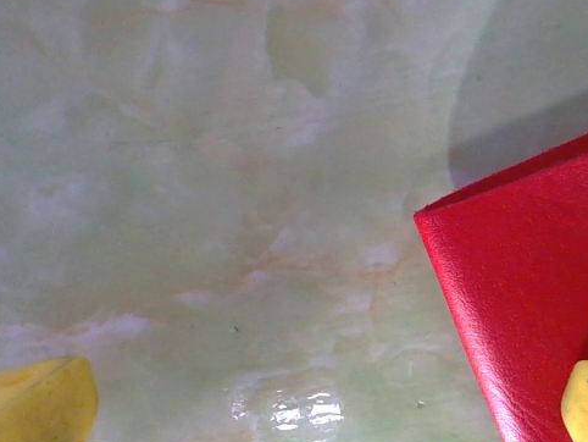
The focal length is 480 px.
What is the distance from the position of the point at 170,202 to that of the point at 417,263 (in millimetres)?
55

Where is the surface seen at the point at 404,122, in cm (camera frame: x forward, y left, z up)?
(9.8, -2.3, 2.1)

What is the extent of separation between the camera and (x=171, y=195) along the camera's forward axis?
106 millimetres

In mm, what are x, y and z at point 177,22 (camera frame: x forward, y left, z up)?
(101, 24, 42)

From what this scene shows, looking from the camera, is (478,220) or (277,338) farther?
(277,338)

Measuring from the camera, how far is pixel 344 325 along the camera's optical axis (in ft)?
0.346

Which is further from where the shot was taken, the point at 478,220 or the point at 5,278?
the point at 5,278

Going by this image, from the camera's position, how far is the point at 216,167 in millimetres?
104

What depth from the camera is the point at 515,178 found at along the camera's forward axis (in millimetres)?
86

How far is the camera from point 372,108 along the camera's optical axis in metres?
0.099

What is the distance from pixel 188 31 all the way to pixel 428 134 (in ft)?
0.180

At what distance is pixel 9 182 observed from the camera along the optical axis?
0.109 metres

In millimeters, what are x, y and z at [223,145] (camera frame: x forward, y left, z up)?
(103, 15, 16)

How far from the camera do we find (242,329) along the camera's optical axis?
0.354ft

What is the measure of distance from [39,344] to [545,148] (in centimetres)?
12.0

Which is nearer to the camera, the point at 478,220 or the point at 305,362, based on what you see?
the point at 478,220

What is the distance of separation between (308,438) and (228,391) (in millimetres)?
21

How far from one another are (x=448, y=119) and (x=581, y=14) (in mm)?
34

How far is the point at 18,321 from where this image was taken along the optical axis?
4.46 inches

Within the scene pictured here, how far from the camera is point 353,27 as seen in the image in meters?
0.097

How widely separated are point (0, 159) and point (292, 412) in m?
0.085
